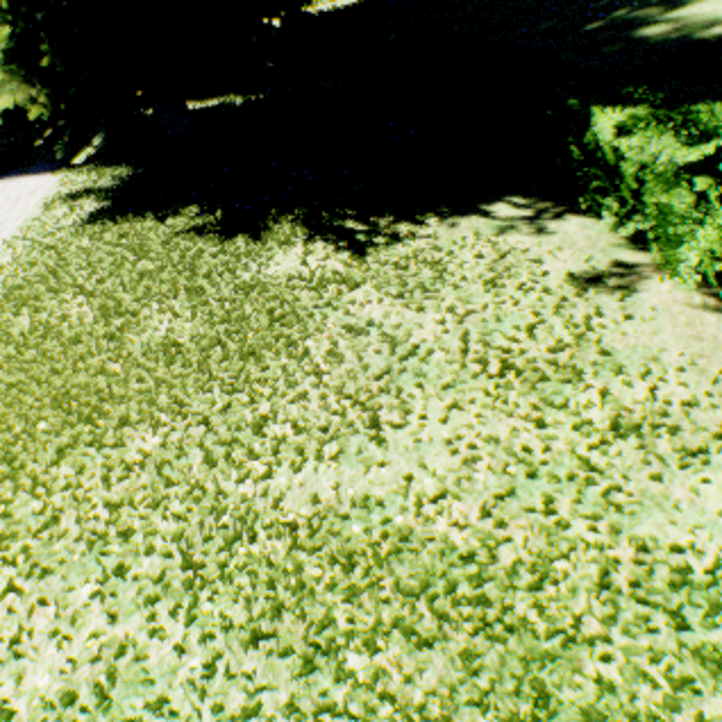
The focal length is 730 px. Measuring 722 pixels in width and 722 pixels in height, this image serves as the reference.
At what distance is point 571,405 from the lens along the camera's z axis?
302 inches

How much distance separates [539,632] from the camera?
5.59 meters

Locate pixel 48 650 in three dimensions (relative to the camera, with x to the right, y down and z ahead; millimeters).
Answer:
(-2546, 2301, 5961)

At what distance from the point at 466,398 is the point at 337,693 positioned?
342 cm

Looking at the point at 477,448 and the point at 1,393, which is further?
the point at 1,393

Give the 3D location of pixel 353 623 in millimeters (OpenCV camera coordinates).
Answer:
(-124, 1880, 5863)

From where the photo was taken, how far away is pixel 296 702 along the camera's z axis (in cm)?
540

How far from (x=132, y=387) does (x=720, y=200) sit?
7154mm

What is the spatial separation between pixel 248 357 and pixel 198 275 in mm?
3059

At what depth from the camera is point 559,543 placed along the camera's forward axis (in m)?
6.29

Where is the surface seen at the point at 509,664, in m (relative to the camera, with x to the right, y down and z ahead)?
(0.90, 1.92, 5.44)

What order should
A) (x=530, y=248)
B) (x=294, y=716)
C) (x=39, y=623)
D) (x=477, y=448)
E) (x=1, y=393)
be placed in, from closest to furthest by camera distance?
(x=294, y=716) < (x=39, y=623) < (x=477, y=448) < (x=1, y=393) < (x=530, y=248)

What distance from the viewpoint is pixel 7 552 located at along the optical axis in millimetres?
6949

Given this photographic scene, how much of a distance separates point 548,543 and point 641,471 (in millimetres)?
1176

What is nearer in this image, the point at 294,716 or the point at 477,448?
the point at 294,716

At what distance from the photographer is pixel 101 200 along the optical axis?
16.9 m

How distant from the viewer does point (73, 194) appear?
711 inches

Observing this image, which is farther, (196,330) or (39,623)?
(196,330)

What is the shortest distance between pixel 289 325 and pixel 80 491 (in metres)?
3.49

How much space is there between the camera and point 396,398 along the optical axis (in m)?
8.17

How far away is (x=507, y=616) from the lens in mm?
5792

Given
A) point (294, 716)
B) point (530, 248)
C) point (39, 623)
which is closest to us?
point (294, 716)

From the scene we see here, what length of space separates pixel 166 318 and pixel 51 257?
4.85m
